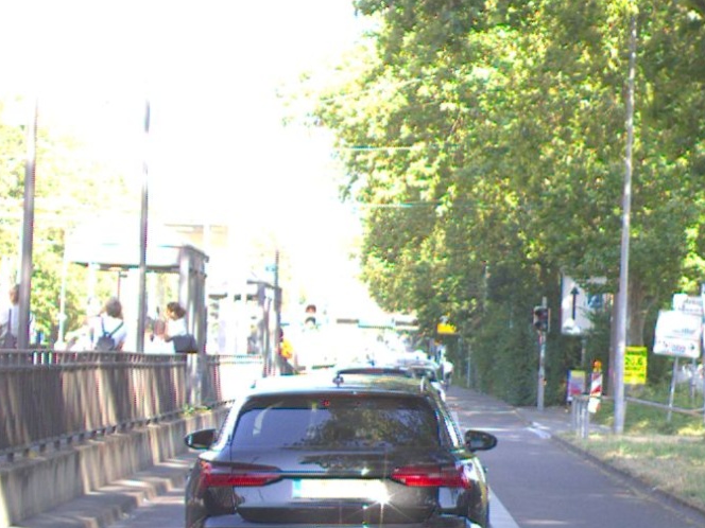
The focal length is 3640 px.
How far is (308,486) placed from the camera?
20.5 m

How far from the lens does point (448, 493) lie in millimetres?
20871

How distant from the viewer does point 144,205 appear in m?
55.0

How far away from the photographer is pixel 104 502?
33037 millimetres

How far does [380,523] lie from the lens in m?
20.9

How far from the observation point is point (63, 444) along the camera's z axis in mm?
32392

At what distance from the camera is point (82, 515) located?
3044 cm
